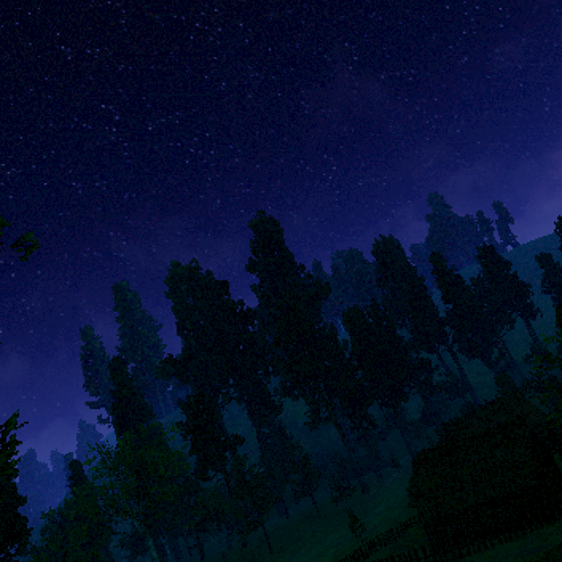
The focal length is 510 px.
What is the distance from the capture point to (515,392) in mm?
72083

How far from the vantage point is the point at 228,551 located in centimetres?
8628

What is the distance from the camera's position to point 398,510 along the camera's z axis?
2783 inches

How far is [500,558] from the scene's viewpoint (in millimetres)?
35343

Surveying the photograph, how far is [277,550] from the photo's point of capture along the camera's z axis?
7926cm

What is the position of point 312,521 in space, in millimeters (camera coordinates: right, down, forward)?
(5747, 36994, 84538)

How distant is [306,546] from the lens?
76.5 m

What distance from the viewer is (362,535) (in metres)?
67.8

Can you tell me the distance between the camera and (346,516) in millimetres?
81533

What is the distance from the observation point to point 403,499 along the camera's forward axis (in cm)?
7525
